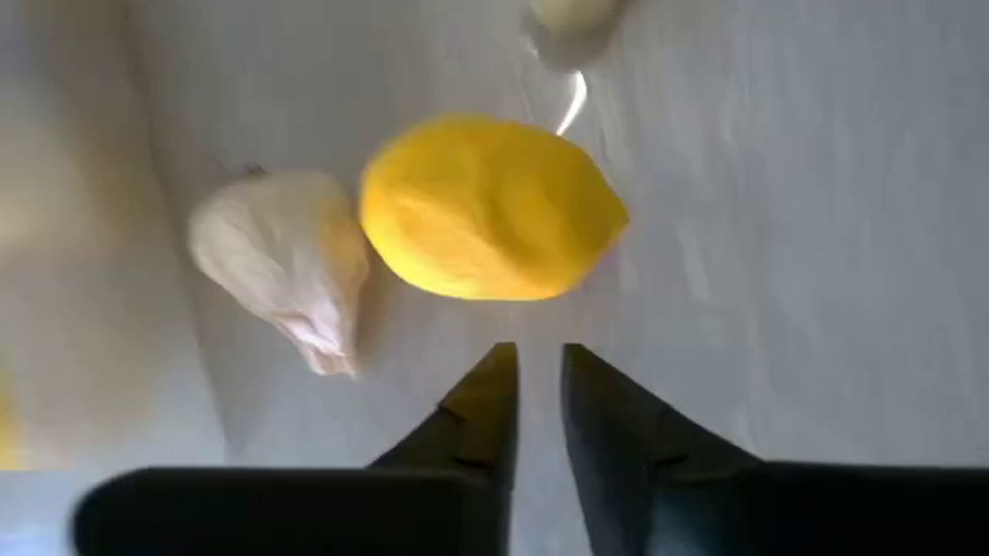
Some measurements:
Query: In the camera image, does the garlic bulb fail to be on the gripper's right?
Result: yes
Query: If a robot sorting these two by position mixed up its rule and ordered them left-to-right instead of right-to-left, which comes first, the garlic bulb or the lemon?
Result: the garlic bulb
